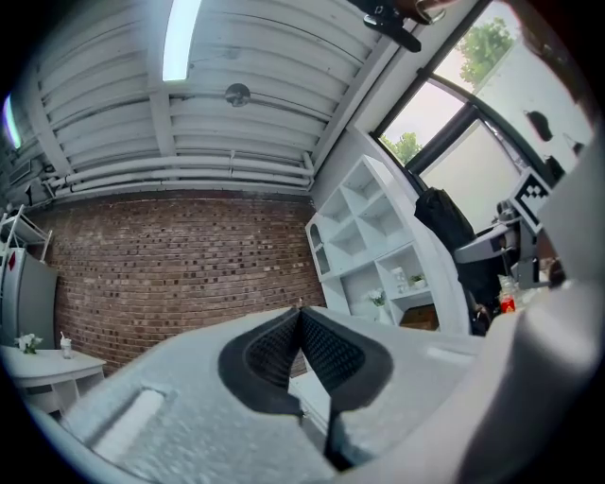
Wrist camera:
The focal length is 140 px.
<question>So how far away from us is the point at (336, 229) in this picture?</question>
<answer>Approximately 55.3 inches.</answer>
<question>So how far away from us is the point at (174, 226) in this picture?</question>
<answer>Approximately 45.6 inches.</answer>
<question>So how far away from us is the point at (327, 115) in this picture?</question>
<answer>Approximately 53.3 inches.</answer>
<question>So how far away from us is the point at (402, 149) in this picture?</question>
<answer>Approximately 45.1 inches.</answer>
<question>So how far away from us is the point at (198, 286) in this picture?</question>
<answer>Approximately 41.5 inches.</answer>
<question>So how far away from us is the point at (207, 163) in this picture?</question>
<answer>Approximately 45.7 inches.</answer>
